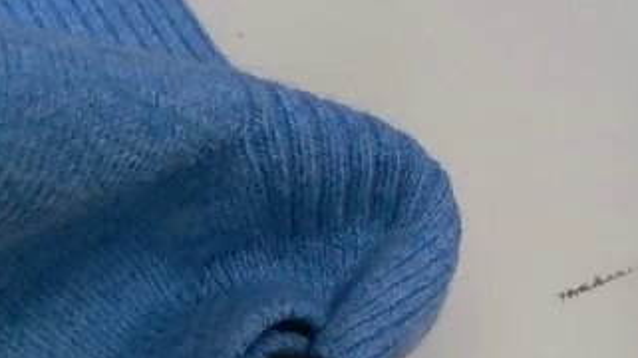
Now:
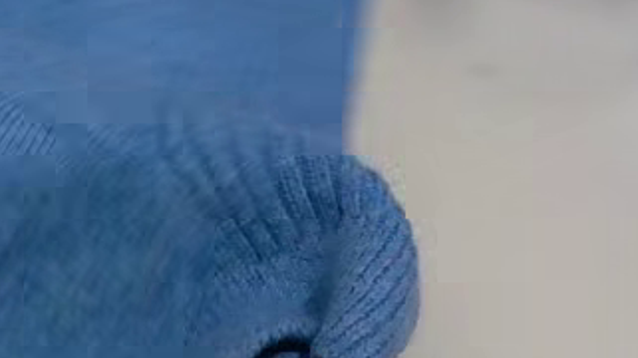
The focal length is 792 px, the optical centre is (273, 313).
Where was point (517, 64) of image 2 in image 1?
out of view
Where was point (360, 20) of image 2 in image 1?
out of view
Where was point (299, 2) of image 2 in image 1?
out of view
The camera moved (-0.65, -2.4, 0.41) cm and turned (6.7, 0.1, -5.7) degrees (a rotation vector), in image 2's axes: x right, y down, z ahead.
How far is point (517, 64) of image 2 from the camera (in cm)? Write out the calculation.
Match in image 1: out of view, so can't triangulate
Estimated depth ≈ 17.6 cm
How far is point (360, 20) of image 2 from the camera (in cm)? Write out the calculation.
Match in image 1: out of view, so can't triangulate
Estimated depth ≈ 16.9 cm
